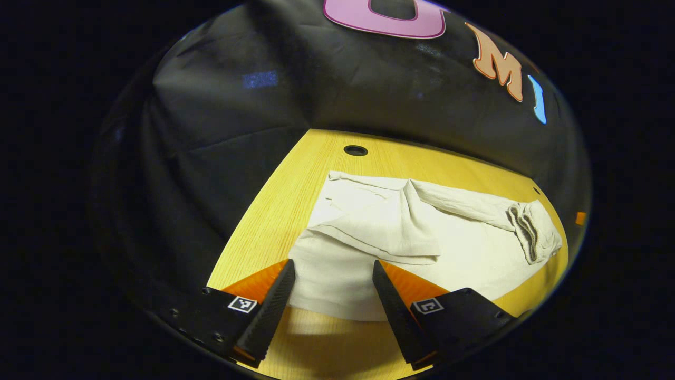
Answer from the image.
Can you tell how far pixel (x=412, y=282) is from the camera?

100 millimetres

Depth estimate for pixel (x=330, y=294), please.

134 millimetres

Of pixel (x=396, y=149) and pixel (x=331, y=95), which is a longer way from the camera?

Pixel (x=396, y=149)

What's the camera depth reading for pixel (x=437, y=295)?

76 millimetres

